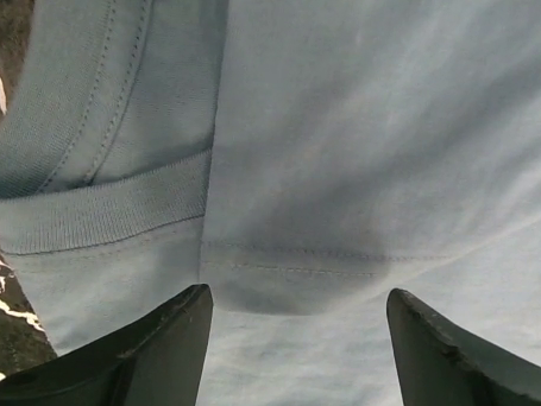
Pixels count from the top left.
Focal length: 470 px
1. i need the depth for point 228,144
0.152 m
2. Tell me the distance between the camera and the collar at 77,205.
0.153 m
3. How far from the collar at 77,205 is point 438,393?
0.121 m
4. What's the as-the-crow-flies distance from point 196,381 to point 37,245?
0.070 m
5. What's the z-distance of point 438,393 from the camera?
0.095 m
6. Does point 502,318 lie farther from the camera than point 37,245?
Yes
